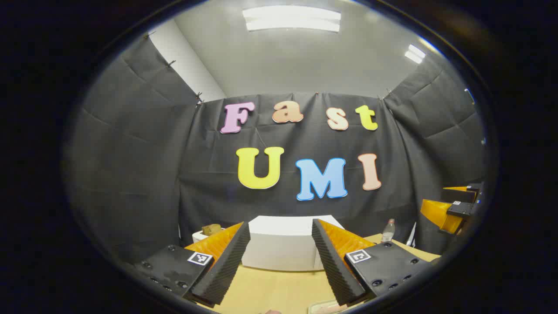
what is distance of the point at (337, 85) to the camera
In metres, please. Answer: I'd estimate 2.246 metres.
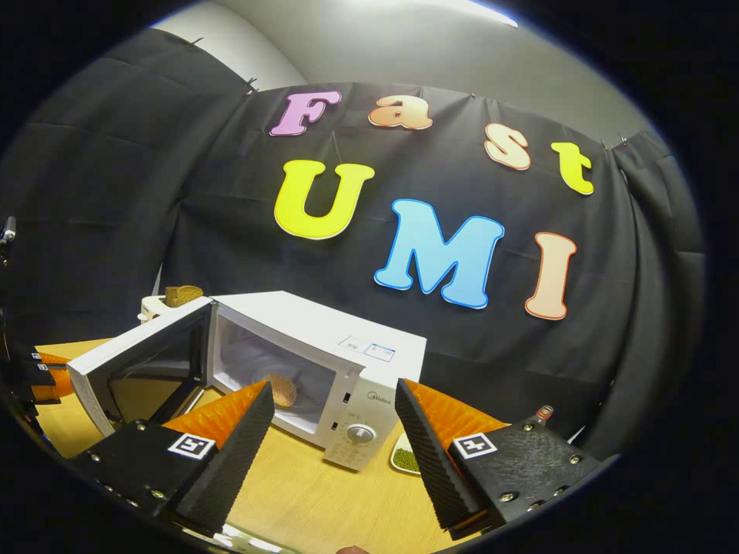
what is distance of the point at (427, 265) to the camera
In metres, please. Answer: I'd estimate 0.699 metres.
